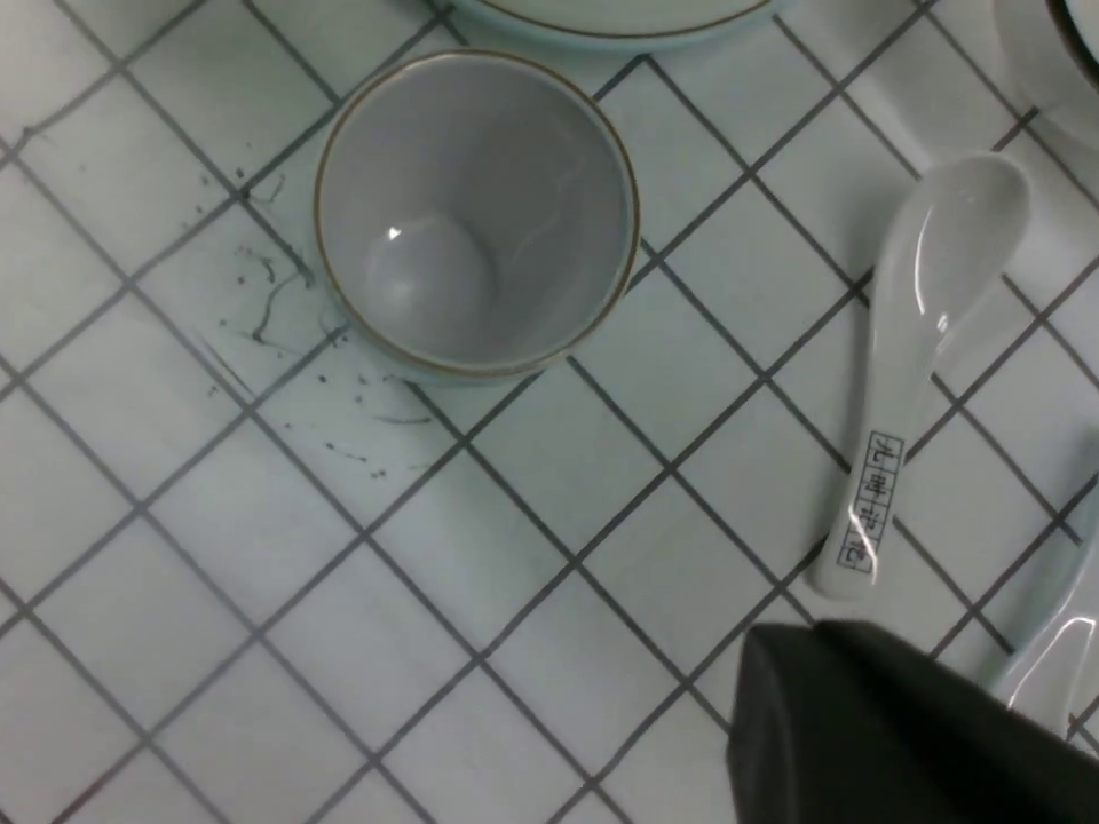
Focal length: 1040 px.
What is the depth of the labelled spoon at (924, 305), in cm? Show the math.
Actual span: about 13.1 cm
Endpoints: (808, 579), (989, 155)
Span in pixels = sqrt((989 - 808)^2 + (579 - 155)^2) = 461 px
Depth = focal length * actual span / span in pixels = 1040 * 13.1 / 461 = 29.6 cm
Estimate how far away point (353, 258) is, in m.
0.28
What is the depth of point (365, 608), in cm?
29.2
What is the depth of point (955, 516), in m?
0.32
